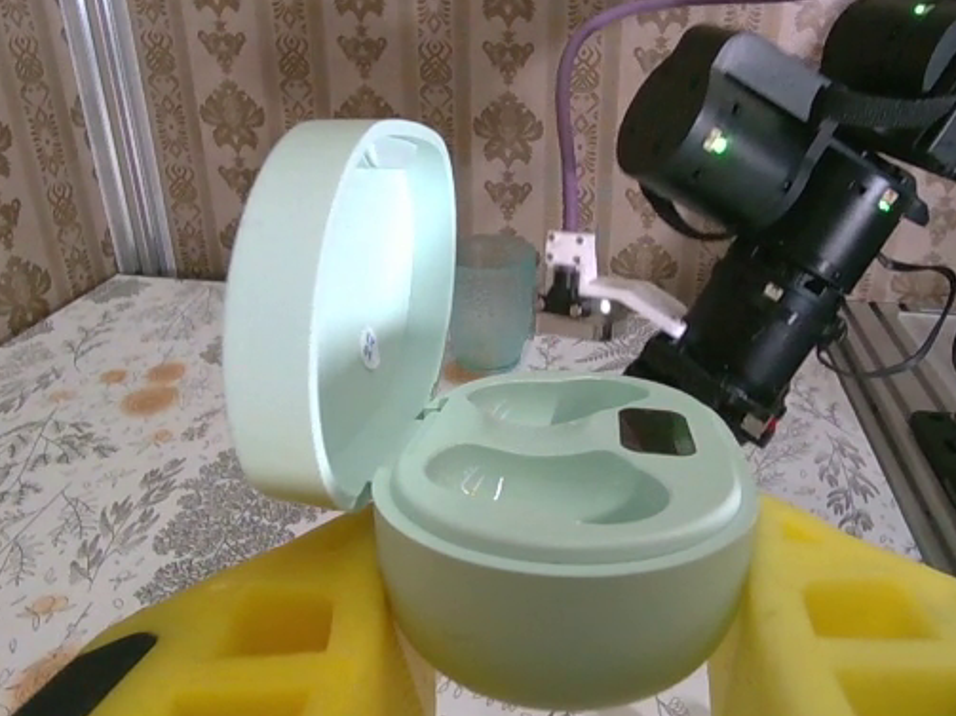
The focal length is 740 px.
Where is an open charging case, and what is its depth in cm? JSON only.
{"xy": [559, 536], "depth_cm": 6.2}
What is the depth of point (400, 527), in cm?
6.7
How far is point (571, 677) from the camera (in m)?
0.064
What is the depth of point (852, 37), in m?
0.319
